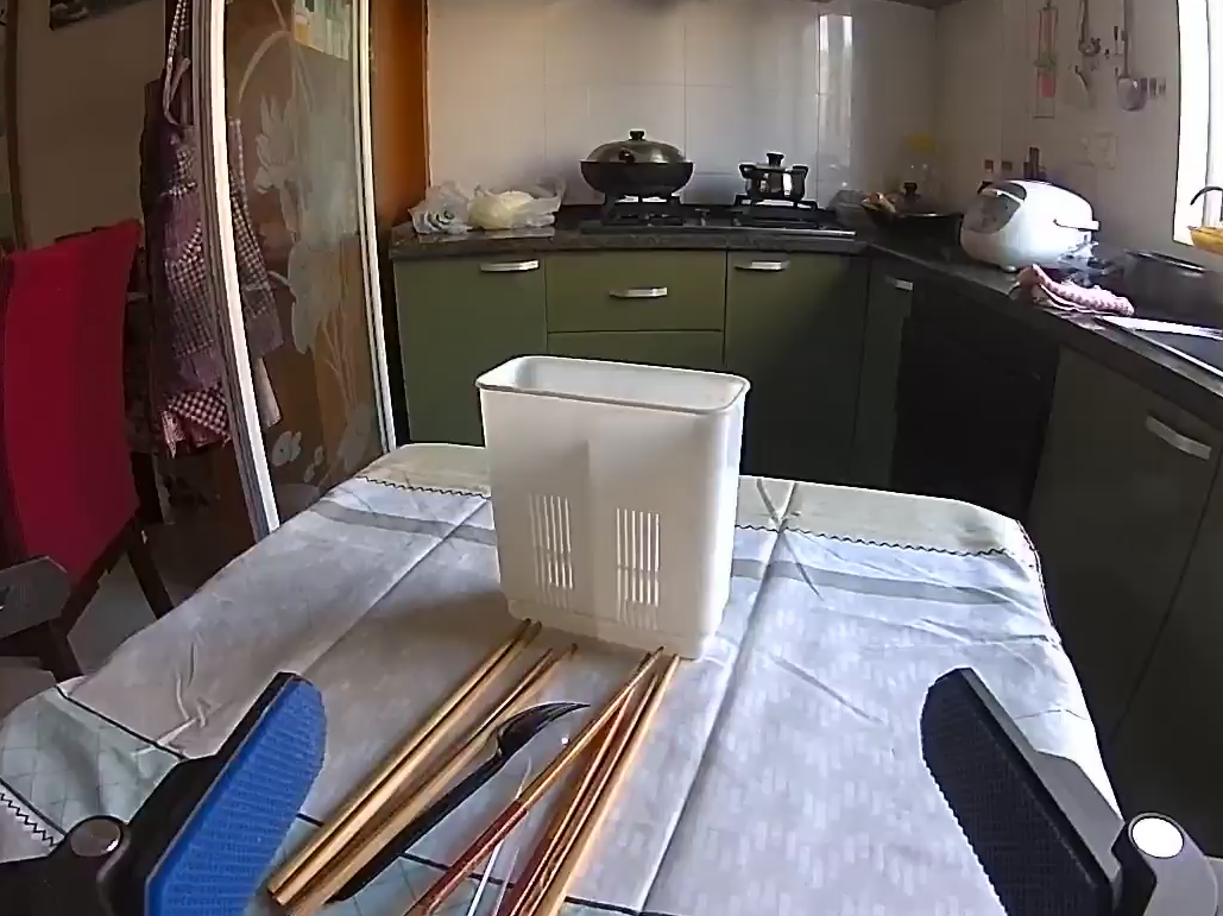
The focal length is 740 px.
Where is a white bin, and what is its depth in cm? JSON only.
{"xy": [609, 462], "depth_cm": 38.1}
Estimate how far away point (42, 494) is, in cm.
88.7
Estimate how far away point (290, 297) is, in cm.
119.9
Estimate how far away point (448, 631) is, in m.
0.448
